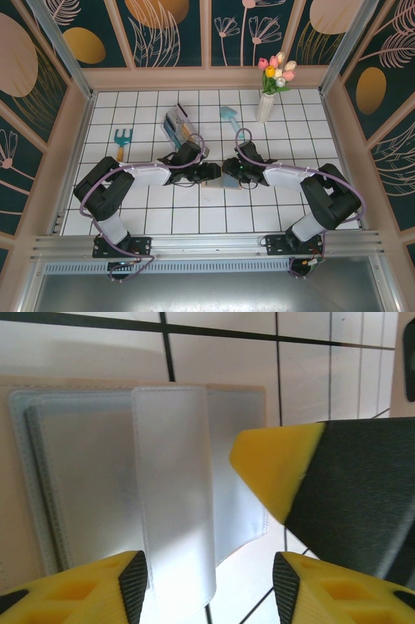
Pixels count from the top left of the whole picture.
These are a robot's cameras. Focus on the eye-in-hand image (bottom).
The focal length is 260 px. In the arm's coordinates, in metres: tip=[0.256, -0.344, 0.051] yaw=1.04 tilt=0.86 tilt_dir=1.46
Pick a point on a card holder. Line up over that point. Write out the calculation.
Card holder: pixel (72, 481)
Spot straight below the gripper: (167, 542)
Error right in the picture ≈ -0.033 m
Error up in the picture ≈ 0.031 m
Picture right, in the arm's axes = (cos(yaw), sin(yaw)) = (cos(1.04), sin(1.04)) = (0.506, 0.862)
Picture up, in the arm's axes = (-sin(yaw), cos(yaw)) = (-0.862, 0.506)
Move = error right × picture right + error up × picture up = -0.033 × (0.506, 0.862) + 0.031 × (-0.862, 0.506) = (-0.043, -0.013) m
Target = tip + move = (0.256, -0.344) + (-0.043, -0.013) = (0.213, -0.357) m
Distance to move = √((-0.043)² + (-0.013)²) = 0.045 m
Lined up before moving (within 0.02 m)? 0.045 ≥ 0.02, so no
